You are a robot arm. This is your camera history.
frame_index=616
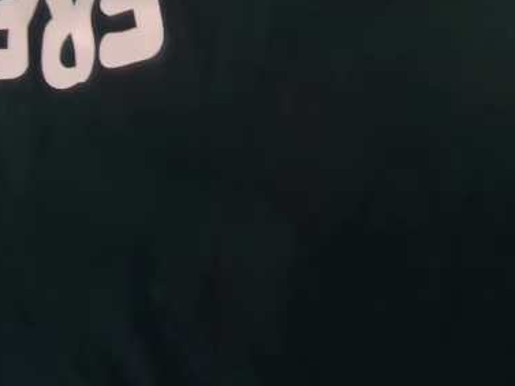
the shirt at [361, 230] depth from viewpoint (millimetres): 234
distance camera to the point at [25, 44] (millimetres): 350
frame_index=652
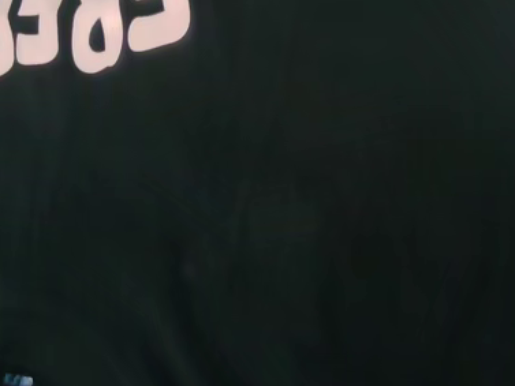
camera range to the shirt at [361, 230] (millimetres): 240
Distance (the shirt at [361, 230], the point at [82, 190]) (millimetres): 134
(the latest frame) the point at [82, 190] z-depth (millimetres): 331
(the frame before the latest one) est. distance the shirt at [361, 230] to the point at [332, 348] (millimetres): 34
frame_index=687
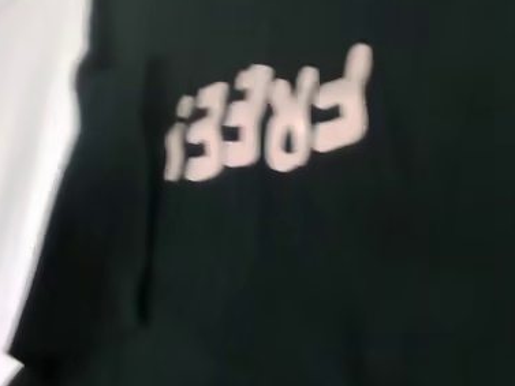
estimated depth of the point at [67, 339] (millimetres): 529
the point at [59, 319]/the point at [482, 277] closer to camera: point at [482, 277]
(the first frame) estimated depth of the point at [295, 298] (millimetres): 246
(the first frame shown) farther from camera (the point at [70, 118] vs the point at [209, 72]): point at [70, 118]
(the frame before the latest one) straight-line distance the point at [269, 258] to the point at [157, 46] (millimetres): 98
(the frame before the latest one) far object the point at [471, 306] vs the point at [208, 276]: point at [208, 276]
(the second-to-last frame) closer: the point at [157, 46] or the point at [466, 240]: point at [466, 240]
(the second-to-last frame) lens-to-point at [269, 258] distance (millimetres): 263
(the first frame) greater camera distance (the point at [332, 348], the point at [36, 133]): point at [36, 133]
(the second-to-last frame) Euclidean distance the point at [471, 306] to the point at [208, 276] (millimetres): 98
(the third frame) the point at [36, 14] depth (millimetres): 743
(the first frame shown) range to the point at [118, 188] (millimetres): 303
